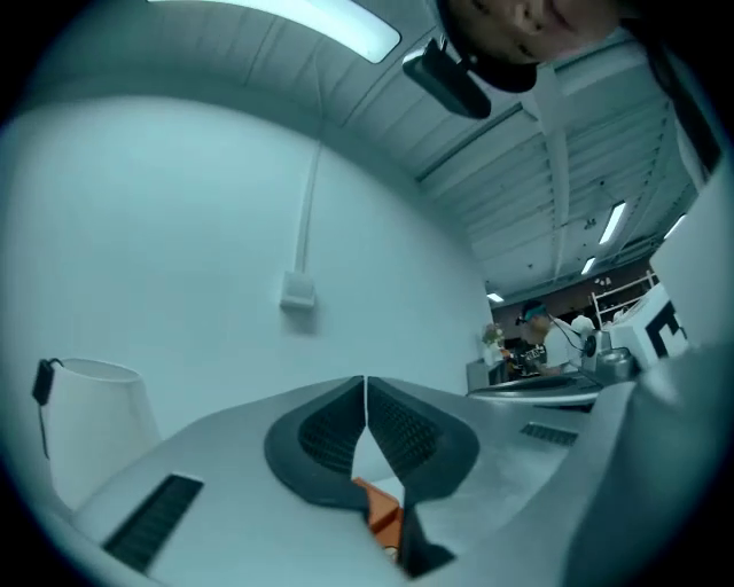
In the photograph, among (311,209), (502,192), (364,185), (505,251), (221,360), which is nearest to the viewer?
(221,360)

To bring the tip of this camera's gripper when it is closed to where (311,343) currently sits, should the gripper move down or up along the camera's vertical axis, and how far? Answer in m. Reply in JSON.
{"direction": "down", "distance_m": 0.080}

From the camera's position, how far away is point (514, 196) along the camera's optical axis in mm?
1475

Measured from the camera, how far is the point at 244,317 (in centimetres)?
35.9

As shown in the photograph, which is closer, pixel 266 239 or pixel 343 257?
pixel 266 239

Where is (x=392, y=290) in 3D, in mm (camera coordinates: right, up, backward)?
(112, 12, -710)

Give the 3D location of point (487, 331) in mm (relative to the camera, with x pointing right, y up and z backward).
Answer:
(878, -277, -1082)

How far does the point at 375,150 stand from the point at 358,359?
1.429 metres

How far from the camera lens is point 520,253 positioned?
247.0 centimetres

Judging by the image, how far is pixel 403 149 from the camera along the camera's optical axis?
3.759 ft

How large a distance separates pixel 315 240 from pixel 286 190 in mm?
214

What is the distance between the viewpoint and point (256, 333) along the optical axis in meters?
0.366

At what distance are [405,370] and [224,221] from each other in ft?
2.510

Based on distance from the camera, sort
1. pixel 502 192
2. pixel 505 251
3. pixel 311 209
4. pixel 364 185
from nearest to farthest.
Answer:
pixel 311 209 → pixel 364 185 → pixel 502 192 → pixel 505 251

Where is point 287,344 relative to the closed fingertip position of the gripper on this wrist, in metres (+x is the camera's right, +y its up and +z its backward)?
(-0.204, -0.075, -0.294)

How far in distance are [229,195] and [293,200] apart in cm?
20.5

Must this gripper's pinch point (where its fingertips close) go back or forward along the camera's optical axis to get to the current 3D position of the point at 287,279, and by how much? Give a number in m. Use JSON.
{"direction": "forward", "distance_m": 0.294}

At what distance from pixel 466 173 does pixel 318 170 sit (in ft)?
3.960

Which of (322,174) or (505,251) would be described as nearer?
(322,174)

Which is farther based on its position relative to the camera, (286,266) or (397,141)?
(397,141)

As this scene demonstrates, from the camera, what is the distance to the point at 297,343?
42.1 cm

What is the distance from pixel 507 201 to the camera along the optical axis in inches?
61.13

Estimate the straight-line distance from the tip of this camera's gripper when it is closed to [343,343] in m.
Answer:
0.410

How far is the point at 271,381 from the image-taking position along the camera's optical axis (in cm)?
35.2

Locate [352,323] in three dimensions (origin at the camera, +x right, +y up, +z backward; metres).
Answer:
(-0.041, -0.097, -0.542)

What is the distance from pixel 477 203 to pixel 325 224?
1.940 meters

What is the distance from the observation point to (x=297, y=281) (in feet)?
1.375
